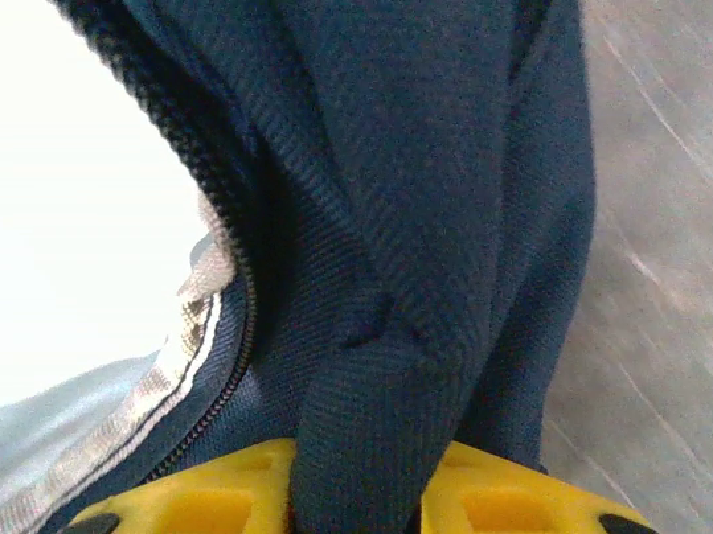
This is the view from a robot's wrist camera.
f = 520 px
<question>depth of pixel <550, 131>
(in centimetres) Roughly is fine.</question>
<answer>9 cm.</answer>
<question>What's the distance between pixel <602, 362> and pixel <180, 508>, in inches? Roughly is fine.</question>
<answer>4 in.</answer>
